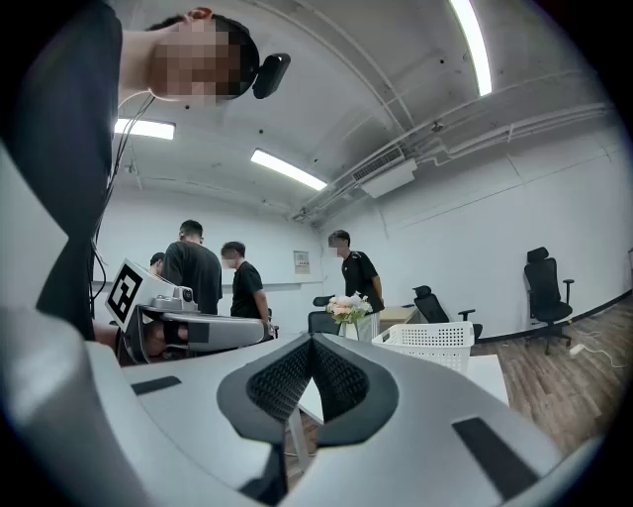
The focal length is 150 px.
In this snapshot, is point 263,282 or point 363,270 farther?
point 263,282

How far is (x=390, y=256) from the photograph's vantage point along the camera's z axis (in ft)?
8.823

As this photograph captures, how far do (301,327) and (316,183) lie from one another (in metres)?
2.866

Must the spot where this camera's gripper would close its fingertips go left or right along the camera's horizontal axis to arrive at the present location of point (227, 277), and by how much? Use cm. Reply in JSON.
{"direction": "left", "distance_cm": 147.1}

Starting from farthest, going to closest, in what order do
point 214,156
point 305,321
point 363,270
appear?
point 305,321 → point 214,156 → point 363,270

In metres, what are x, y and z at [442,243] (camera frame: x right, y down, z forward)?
(2.108, -0.279, 2.010)

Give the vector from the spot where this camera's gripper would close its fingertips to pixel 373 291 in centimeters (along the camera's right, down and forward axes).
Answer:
(58.5, 25.4, 128.1)

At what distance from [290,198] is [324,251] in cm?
159.3

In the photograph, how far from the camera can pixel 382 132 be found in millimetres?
1862

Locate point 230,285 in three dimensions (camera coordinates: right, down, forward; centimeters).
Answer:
(-142.7, 44.0, 237.4)

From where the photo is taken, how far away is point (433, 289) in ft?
6.812

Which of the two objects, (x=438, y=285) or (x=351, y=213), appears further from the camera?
(x=351, y=213)

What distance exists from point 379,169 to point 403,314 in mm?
2175

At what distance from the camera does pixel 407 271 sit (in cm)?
242.8

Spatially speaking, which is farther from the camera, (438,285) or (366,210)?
(366,210)

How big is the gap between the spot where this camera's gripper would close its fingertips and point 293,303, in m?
3.211

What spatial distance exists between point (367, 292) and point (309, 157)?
92.91 inches

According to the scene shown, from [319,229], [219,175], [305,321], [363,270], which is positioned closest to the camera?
[363,270]

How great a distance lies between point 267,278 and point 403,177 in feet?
10.158

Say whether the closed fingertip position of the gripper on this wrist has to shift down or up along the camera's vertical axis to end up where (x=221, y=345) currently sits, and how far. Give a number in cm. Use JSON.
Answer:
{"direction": "down", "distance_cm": 2.5}

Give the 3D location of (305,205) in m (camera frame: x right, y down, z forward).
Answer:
(-0.179, -1.106, 2.930)

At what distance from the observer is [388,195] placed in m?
2.745

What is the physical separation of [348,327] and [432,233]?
7.753 feet

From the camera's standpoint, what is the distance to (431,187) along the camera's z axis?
6.946 feet

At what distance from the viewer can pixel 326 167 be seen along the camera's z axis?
8.483ft

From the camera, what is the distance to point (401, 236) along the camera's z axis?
2.552m

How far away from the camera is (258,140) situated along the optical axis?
180.2 centimetres
